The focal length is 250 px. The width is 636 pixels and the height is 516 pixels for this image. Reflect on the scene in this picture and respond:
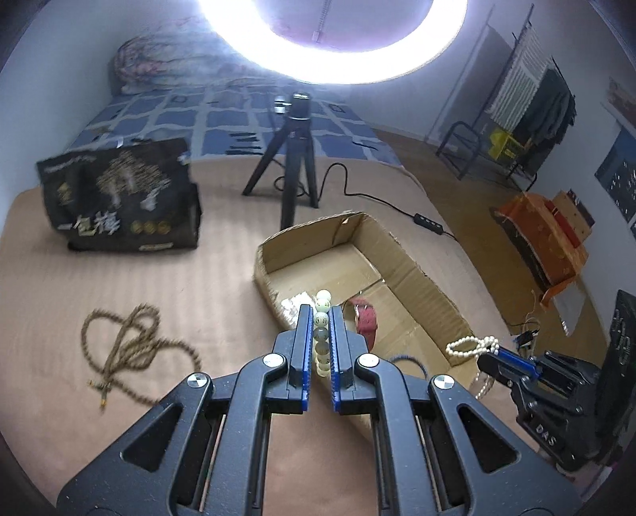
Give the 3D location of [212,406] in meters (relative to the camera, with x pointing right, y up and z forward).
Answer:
(-0.031, -0.046, 0.057)

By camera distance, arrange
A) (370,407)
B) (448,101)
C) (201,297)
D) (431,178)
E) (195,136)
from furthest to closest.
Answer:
(448,101) > (431,178) > (195,136) > (201,297) > (370,407)

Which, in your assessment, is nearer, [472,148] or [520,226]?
[520,226]

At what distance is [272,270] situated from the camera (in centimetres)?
29.7

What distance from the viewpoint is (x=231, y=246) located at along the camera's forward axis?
31.5 centimetres

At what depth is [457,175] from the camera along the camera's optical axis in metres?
1.631

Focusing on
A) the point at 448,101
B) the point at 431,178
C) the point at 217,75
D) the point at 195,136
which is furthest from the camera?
the point at 448,101

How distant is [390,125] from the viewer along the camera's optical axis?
67.64 inches

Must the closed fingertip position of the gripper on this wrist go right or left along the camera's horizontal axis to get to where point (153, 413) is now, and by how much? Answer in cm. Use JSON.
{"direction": "left", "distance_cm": 4.4}

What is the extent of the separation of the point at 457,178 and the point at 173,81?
1871mm

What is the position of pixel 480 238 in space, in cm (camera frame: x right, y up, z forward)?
(91.2, 6.9, 116.3)

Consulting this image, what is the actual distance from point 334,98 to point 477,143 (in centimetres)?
119.5

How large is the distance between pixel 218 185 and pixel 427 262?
0.383 m

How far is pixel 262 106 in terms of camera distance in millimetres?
684

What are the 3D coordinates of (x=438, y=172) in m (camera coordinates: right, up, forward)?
(0.855, 0.561, 1.538)

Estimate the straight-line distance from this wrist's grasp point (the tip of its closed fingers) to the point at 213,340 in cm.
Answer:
16.3

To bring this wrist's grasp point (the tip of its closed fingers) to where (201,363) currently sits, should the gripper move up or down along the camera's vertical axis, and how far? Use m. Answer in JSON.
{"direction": "down", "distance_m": 0.082}

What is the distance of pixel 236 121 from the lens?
0.578 metres

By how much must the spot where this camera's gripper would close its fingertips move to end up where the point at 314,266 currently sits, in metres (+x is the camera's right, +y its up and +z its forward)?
(-0.006, 0.014, 0.193)

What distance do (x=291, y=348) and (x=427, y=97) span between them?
6.919 feet

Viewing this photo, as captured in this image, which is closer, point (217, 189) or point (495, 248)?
point (217, 189)

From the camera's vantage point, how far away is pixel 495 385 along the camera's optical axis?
0.272 meters

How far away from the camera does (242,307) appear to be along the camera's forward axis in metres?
0.266

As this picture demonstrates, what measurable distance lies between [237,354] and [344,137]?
0.634m

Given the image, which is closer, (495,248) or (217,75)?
(217,75)

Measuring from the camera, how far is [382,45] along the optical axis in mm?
172

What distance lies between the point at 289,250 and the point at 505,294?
1.168m
